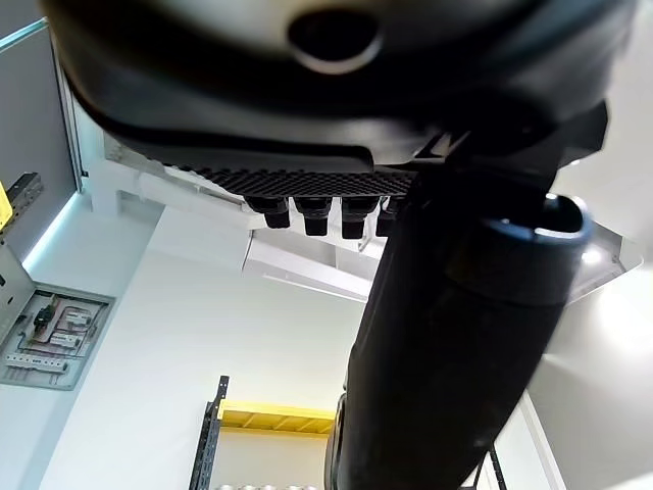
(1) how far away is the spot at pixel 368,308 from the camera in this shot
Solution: around 8.0 cm
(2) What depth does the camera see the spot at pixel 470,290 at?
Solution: around 6.0 cm
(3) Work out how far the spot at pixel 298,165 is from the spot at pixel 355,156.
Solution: around 1.2 cm
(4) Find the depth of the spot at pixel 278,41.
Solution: around 4.5 cm
